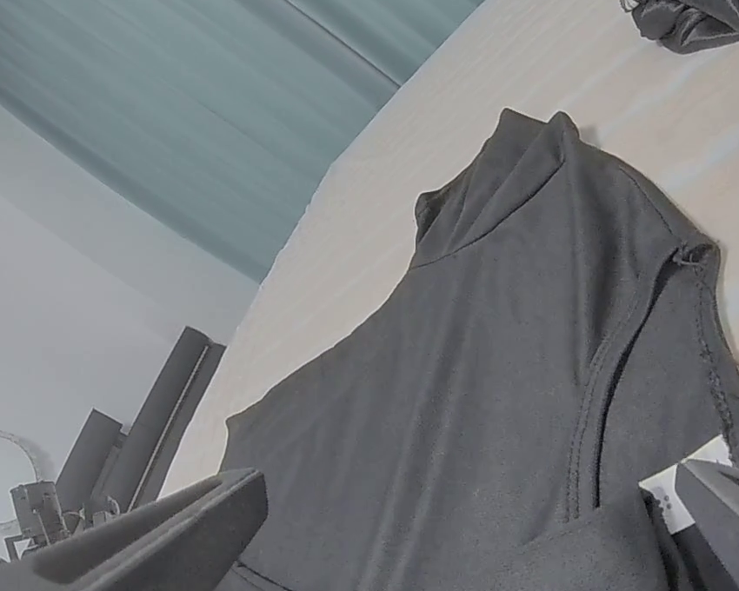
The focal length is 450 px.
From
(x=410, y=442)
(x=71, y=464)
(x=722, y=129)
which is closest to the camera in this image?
(x=722, y=129)

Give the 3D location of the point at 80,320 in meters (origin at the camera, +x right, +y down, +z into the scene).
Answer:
(-1.549, 0.155, 2.269)

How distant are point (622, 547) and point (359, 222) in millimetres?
595

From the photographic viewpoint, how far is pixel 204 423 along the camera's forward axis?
0.93 m

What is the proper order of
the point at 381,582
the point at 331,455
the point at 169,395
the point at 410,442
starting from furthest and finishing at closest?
1. the point at 169,395
2. the point at 331,455
3. the point at 410,442
4. the point at 381,582

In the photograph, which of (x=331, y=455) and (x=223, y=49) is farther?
(x=223, y=49)

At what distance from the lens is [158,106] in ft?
6.42

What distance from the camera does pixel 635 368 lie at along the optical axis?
0.486 feet

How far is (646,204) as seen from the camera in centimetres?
17.3

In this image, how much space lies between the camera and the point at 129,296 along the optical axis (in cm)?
242.1

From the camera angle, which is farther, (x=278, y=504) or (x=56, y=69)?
(x=56, y=69)

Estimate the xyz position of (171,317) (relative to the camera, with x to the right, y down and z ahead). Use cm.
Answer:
(-111.3, 13.5, 250.1)

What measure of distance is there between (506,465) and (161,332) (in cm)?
258.2

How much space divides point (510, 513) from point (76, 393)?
102.07 inches

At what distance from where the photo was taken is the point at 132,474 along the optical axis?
205.3cm

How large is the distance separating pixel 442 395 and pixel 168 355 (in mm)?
2501

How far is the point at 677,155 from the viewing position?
17.8 cm

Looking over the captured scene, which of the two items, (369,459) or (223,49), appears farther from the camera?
(223,49)

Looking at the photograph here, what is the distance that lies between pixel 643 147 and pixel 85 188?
9.403 ft

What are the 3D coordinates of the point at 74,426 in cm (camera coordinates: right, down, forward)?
(-152.2, 67.9, 213.5)

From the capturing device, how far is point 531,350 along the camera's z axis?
202 mm

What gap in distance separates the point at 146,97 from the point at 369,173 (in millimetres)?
1657

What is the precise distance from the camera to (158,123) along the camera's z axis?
2034 mm
